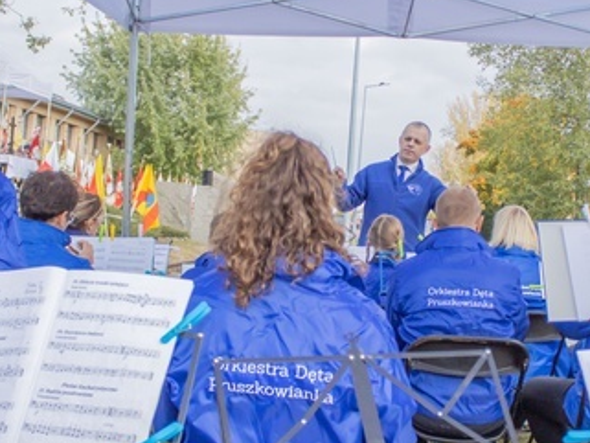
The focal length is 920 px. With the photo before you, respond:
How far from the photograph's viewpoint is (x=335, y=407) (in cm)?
231

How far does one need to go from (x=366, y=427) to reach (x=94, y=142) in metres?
43.1

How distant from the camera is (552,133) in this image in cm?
1874

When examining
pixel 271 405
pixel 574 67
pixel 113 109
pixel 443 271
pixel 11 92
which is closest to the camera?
pixel 271 405

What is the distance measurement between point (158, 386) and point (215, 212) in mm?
672

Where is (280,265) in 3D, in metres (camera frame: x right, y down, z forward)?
(-0.03, 0.11, 2.41)

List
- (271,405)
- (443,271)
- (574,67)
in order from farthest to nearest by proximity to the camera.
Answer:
1. (574,67)
2. (443,271)
3. (271,405)

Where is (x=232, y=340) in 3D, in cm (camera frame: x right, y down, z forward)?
(-15, 29, 232)

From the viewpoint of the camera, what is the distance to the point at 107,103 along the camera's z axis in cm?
3421

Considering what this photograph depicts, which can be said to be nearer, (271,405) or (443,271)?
(271,405)

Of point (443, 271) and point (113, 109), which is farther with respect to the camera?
point (113, 109)

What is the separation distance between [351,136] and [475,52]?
421 cm

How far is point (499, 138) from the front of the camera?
65.1 feet

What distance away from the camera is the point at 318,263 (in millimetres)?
2425

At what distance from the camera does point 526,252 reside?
5.18 meters

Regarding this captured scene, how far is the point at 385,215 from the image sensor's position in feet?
20.2

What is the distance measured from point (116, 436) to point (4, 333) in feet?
1.38

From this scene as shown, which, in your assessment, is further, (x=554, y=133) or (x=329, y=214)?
(x=554, y=133)

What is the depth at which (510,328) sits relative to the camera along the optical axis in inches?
173

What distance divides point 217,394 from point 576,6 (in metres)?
5.90

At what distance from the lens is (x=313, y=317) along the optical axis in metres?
2.36

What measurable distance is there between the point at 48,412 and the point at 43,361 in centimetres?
12

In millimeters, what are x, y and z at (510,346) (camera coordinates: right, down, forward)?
(960, 558, 4067)
